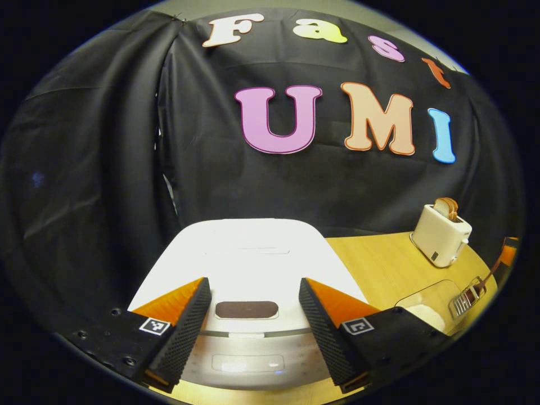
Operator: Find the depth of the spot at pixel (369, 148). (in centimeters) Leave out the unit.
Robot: 55.5
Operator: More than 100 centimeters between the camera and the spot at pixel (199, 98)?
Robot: no
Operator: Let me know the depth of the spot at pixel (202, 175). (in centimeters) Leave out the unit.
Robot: 64.0
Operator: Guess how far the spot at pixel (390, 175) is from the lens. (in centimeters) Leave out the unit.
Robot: 57.6
